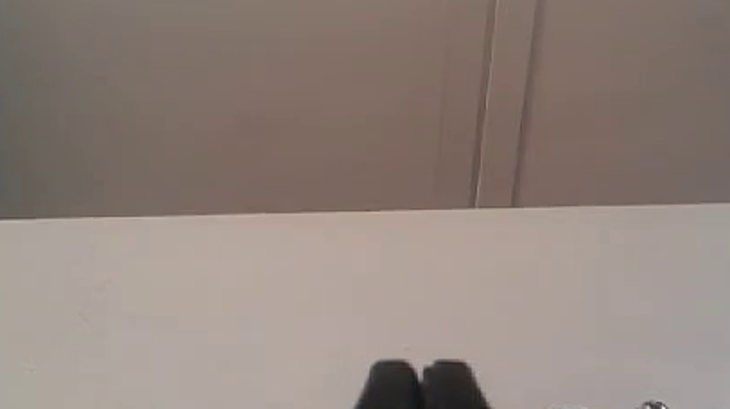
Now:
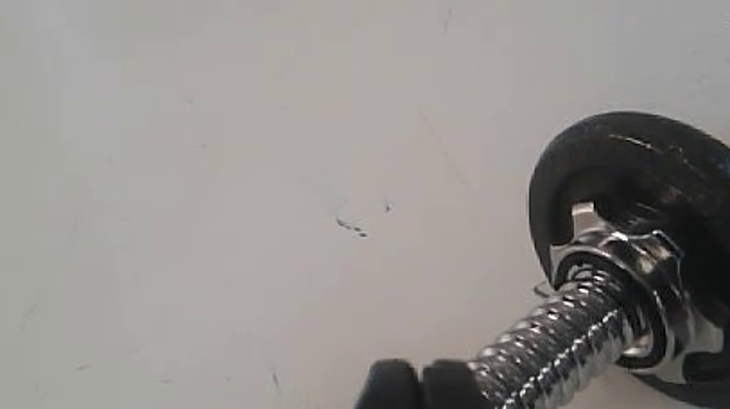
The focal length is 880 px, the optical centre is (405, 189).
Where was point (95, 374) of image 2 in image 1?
out of view
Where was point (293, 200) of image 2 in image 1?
out of view
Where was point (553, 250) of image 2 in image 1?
out of view
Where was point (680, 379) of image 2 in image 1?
out of view
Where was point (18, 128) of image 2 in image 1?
out of view
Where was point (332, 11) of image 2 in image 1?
out of view
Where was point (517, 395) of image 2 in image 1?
out of view
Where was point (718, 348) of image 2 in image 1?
out of view
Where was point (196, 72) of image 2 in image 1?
out of view
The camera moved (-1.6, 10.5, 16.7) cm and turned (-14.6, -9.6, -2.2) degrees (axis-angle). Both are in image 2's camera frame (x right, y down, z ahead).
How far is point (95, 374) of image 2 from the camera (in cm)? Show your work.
In image 1: out of view, so can't triangulate
Depth by eye ~ 27.8 cm
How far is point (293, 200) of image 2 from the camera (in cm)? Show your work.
In image 1: out of view, so can't triangulate
Depth by eye ~ 33.3 cm
